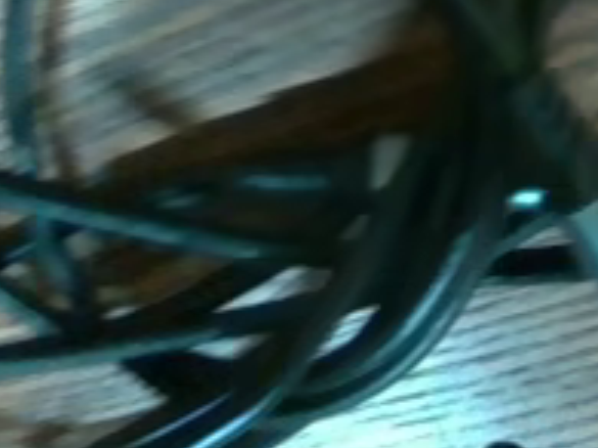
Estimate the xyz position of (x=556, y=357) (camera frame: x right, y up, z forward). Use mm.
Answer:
(38, -19, 154)

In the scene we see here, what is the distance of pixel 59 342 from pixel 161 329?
0.051ft

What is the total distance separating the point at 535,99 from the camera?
10.6cm

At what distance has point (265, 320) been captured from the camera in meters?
0.14

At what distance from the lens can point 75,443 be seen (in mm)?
163

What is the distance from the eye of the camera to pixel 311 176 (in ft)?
0.45

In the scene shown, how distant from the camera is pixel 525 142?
0.11m

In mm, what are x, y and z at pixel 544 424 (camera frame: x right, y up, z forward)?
(37, -30, 159)

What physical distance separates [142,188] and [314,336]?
0.03 meters

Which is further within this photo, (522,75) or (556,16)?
(556,16)

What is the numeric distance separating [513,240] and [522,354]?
0.099ft

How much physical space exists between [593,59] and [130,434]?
85mm

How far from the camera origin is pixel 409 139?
0.13 metres

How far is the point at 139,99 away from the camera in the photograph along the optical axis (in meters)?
0.14

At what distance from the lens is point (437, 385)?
157 mm

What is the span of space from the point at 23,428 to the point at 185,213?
4.9 centimetres

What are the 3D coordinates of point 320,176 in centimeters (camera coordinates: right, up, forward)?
(0.3, 0.7, 13.7)

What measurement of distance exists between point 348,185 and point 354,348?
0.85 inches

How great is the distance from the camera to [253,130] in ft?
0.46
